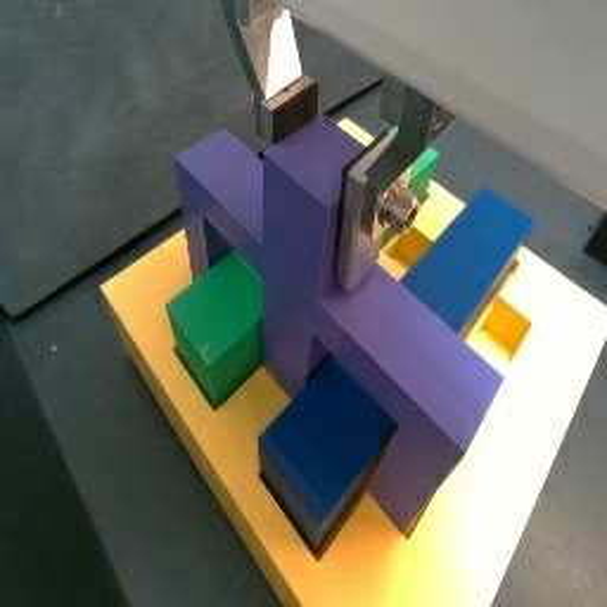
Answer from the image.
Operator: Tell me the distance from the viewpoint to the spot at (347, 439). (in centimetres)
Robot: 15.3 cm or so.
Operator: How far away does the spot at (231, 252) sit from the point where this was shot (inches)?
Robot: Around 8.1 in.
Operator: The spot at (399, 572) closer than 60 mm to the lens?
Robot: no
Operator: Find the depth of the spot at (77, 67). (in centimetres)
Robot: Looks like 28.8 cm.
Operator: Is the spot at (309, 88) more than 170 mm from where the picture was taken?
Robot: no
